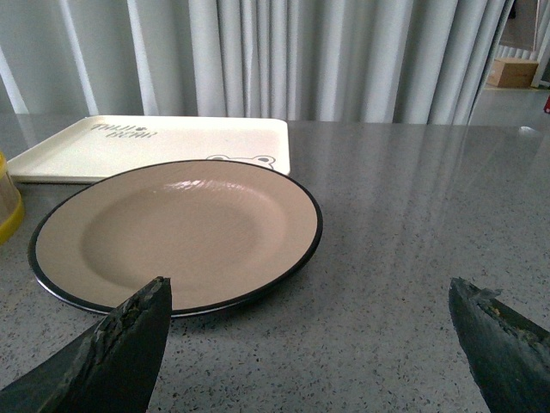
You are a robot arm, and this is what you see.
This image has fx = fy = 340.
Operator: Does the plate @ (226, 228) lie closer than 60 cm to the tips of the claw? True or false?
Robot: True.
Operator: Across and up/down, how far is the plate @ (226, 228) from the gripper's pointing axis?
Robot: 5.5 cm to the left; 10.9 cm down.
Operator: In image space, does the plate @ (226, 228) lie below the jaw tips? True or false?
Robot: False.
